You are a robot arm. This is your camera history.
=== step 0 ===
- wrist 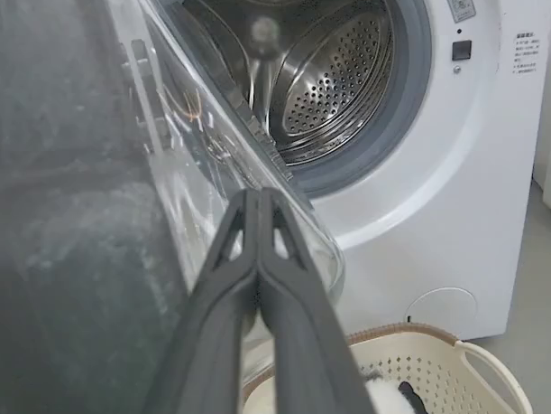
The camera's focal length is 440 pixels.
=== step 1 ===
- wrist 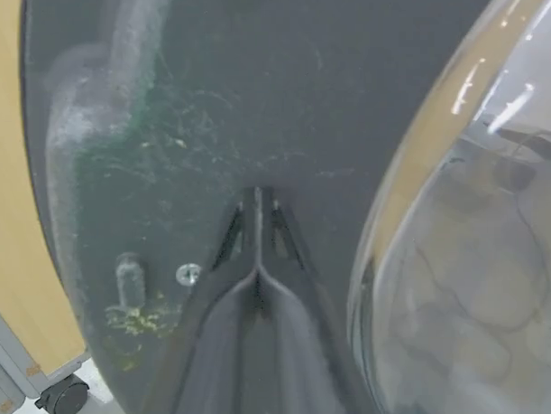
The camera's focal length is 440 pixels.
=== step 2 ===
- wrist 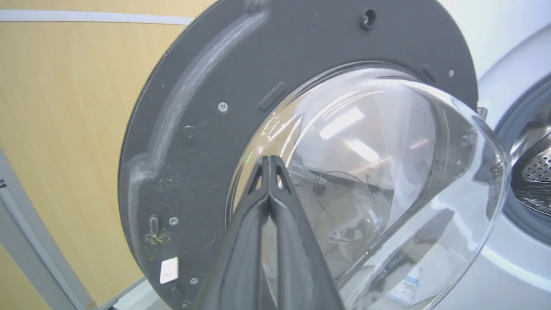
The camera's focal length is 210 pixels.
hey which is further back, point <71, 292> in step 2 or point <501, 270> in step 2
point <71, 292> in step 2

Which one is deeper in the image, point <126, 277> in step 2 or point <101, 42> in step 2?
point <126, 277> in step 2

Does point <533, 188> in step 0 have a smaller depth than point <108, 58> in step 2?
no

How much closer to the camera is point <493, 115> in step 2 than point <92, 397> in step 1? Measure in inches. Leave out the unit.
16.8

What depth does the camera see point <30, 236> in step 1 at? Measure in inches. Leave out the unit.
23.2

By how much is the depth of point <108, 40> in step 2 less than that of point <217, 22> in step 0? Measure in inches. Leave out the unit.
12.9

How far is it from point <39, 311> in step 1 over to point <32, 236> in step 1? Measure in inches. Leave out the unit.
4.8

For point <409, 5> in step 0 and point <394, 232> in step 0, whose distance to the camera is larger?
point <394, 232> in step 0

